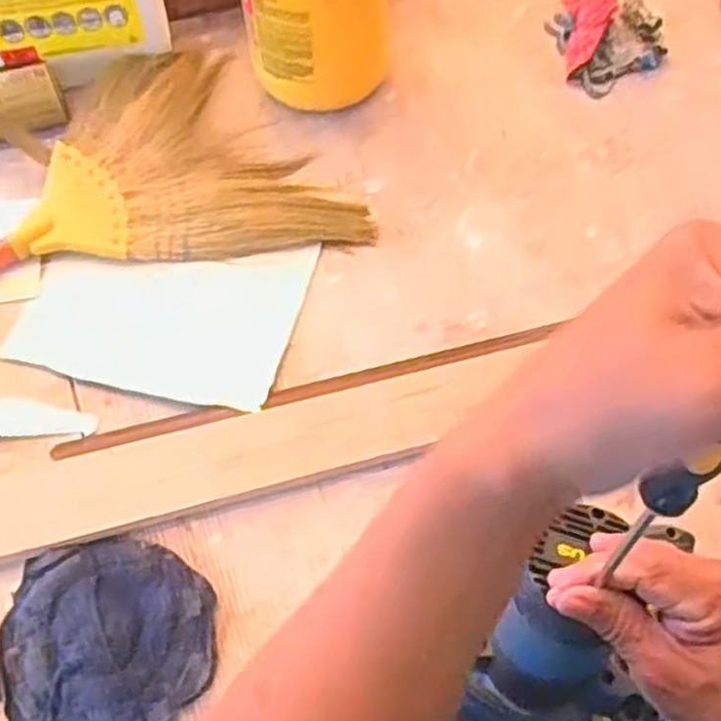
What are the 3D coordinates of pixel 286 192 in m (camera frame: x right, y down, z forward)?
(-0.080, -0.184, 0.905)

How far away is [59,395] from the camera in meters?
0.776

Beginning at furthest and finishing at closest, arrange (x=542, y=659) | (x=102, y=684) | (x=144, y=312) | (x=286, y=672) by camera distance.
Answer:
(x=144, y=312)
(x=102, y=684)
(x=542, y=659)
(x=286, y=672)

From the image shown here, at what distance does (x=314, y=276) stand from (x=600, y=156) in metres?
0.389

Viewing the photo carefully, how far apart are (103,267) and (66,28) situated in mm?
299

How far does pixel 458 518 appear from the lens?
0.280m

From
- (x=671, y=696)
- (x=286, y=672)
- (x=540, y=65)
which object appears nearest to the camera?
(x=286, y=672)

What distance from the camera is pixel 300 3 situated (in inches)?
33.83

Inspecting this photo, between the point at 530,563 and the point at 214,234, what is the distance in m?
0.559

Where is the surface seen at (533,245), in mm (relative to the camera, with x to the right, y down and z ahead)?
(192, -126, 868)

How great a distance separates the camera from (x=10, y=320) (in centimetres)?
82.3

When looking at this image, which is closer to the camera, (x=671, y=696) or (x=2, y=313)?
(x=671, y=696)

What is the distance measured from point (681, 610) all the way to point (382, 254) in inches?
22.31

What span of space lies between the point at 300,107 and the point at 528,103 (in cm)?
28.8

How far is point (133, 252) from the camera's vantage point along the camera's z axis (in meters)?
0.852

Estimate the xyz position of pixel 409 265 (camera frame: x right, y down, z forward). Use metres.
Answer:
(0.054, -0.100, 0.853)

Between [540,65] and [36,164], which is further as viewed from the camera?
[540,65]

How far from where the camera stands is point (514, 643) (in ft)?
1.623

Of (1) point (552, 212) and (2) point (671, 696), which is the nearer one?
(2) point (671, 696)

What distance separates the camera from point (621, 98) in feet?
3.298

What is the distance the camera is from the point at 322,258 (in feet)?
2.815

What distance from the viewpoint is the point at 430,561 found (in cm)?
28.5

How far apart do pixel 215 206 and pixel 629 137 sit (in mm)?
505
